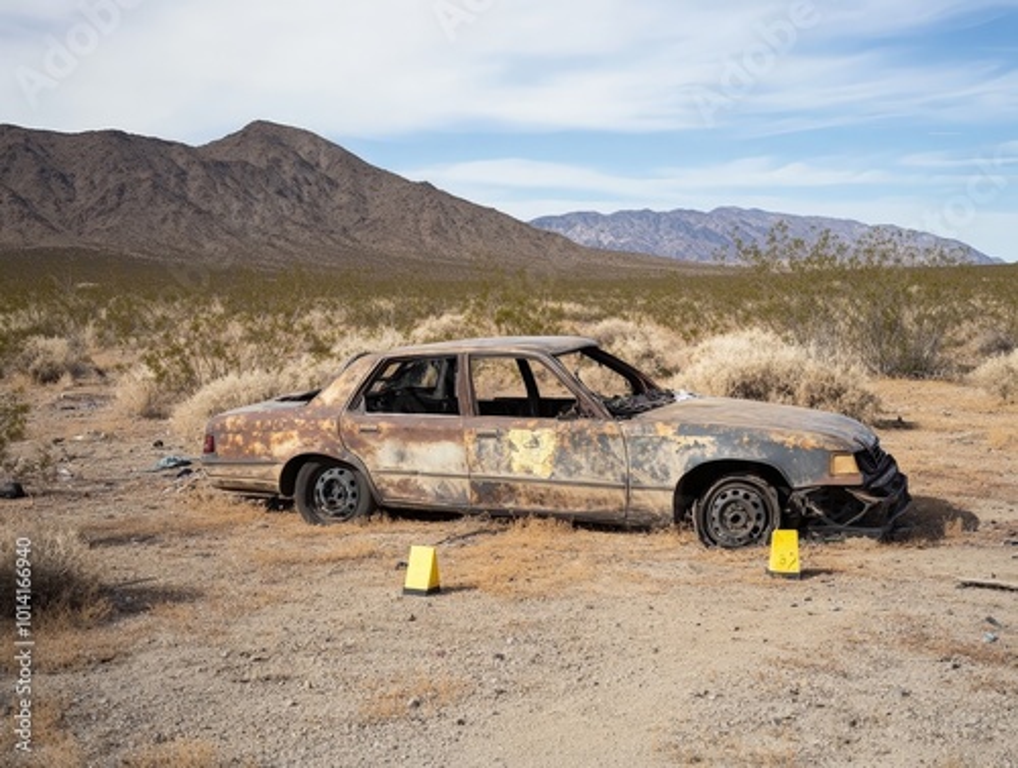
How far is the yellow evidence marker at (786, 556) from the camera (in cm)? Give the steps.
Edges: (784, 529), (784, 577)
Actual size across the line of sight ≈ 29.9 cm
Apparent size = 577 − 529 = 48 px
Focal length ≈ 1080 px
Distance from the camera = focal length × actual size ÷ apparent size = 1080 × 29.9 ÷ 48 = 672.8 cm
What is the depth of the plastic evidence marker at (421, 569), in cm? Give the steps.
Edges: (421, 545), (421, 595)
Actual size across the line of sight ≈ 30.2 cm
Apparent size = 595 − 545 = 50 px
Distance from the camera = focal length × actual size ÷ apparent size = 1080 × 30.2 ÷ 50 = 652.3 cm
